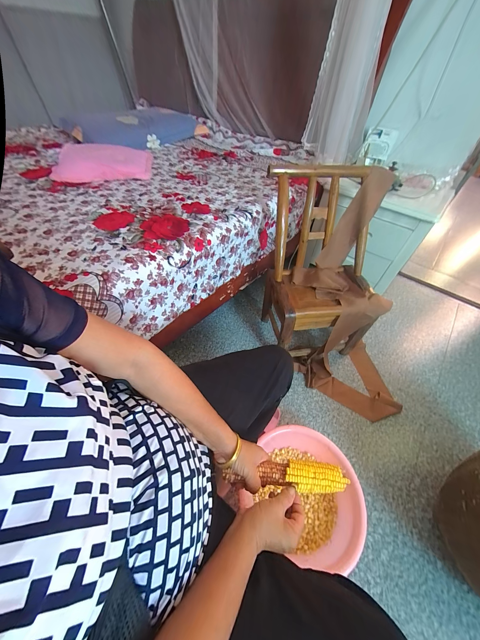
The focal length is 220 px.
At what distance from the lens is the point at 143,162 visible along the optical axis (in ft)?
3.183

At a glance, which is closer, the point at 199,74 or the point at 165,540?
the point at 165,540

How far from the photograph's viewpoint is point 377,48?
2.828ft

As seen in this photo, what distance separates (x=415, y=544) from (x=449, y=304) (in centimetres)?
115.9

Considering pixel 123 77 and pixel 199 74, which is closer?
pixel 199 74

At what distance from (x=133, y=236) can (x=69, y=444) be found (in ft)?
1.929

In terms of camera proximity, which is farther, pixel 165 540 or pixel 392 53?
pixel 392 53

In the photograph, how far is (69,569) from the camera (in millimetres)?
139

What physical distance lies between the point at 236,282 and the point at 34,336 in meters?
0.747

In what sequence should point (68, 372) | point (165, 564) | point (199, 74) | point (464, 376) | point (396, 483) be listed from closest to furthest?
point (68, 372) → point (165, 564) → point (396, 483) → point (464, 376) → point (199, 74)

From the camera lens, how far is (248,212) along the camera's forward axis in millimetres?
770

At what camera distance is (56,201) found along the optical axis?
0.738 m

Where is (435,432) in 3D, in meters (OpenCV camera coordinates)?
(0.687, 0.397, 0.764)

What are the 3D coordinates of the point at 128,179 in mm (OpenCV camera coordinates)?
(-458, -575, 889)

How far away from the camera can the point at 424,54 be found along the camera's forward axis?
2.781ft

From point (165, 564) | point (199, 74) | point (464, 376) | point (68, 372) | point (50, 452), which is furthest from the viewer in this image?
point (199, 74)

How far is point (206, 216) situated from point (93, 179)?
0.556 meters

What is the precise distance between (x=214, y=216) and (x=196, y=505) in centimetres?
72.7

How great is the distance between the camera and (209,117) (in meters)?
1.333

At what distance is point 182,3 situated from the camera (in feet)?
3.320

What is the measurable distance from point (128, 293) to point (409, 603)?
0.989 m

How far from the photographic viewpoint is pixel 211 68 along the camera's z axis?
44.67 inches

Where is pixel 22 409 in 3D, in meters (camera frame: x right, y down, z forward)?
(-0.158, 0.065, 0.158)
